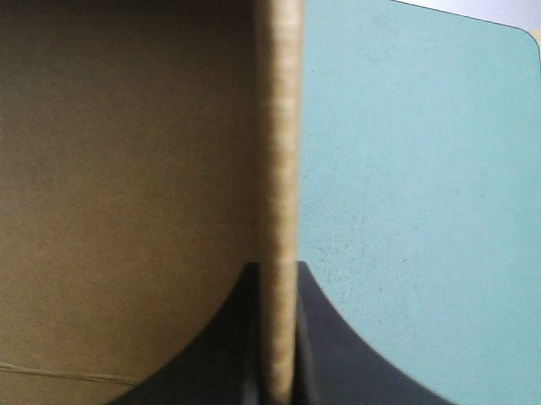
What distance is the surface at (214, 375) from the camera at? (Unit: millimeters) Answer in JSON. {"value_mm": 67}
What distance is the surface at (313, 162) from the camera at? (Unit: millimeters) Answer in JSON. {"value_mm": 475}
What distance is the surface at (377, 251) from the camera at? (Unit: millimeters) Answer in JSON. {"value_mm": 449}
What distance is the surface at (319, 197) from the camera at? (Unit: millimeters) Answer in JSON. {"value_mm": 462}
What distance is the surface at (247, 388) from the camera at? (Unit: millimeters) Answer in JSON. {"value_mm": 63}
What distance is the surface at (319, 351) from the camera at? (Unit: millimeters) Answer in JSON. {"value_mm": 75}
